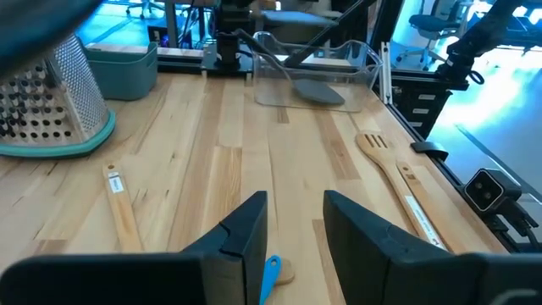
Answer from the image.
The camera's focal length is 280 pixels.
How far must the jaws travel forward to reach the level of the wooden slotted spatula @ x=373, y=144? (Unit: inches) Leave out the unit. 13.9
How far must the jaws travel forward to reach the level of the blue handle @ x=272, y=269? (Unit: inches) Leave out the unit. 4.3
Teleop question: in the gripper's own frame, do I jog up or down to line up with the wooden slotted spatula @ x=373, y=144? down
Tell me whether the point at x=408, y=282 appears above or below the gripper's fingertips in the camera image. below
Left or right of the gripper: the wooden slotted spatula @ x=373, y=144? right
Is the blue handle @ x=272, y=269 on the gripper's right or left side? left
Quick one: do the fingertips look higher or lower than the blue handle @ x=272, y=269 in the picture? higher
